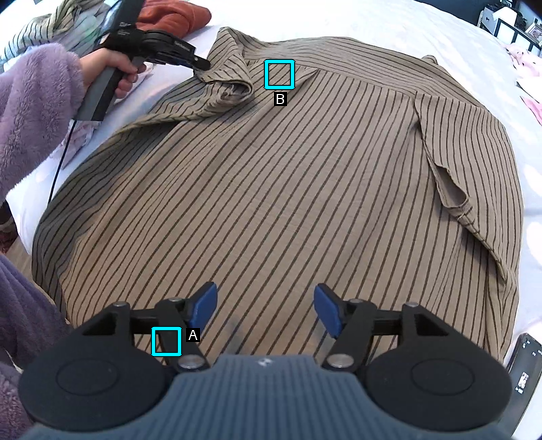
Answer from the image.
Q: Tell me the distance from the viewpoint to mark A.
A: 6.4 centimetres
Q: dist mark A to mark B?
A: 40.8 centimetres
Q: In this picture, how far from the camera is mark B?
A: 35.8 centimetres
